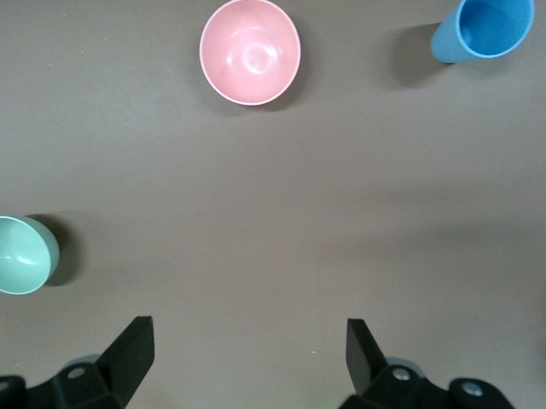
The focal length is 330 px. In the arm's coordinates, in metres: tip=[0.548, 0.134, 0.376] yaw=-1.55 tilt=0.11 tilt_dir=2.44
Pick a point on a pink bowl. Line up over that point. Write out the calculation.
Pink bowl: pixel (249, 47)
Spot straight below the gripper: (283, 195)
Error right in the image ≈ -0.046 m
Error up in the image ≈ 0.222 m
Image right, in the arm's axes = (cos(yaw), sin(yaw)) = (cos(-1.55), sin(-1.55)) = (0.021, -1.000)
Image up, in the arm's axes = (-sin(yaw), cos(yaw)) = (1.000, 0.021)
Move = error right × image right + error up × image up = -0.046 × (0.021, -1.000) + 0.222 × (1.000, 0.021) = (0.221, 0.051) m
New position = tip + move = (0.548, 0.134) + (0.221, 0.051) = (0.769, 0.185) m
Length of the move = √(0.221² + 0.051²) = 0.227 m
Lined up already (within 0.02 m)? 0.227 ≥ 0.02, so no
